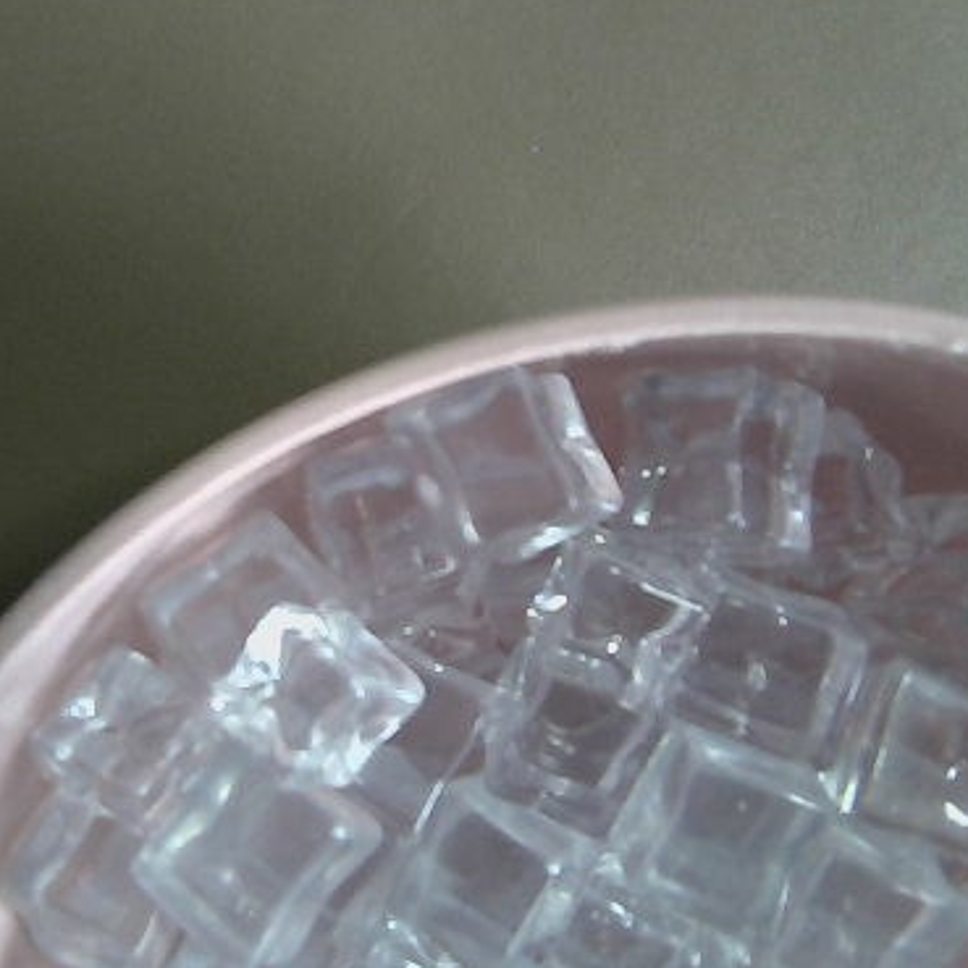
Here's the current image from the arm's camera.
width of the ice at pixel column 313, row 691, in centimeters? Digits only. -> 2.3
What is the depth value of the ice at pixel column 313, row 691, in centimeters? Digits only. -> 16.0
